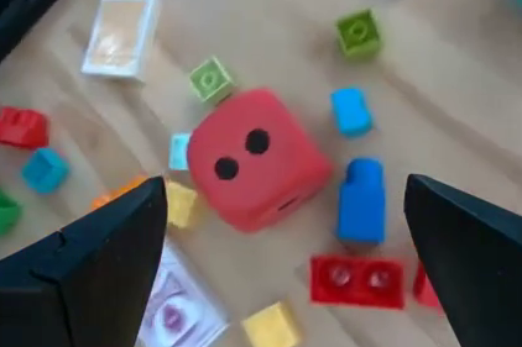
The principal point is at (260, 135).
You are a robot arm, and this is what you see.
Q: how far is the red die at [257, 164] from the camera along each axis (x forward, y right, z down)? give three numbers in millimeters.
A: (266, 0, 22)
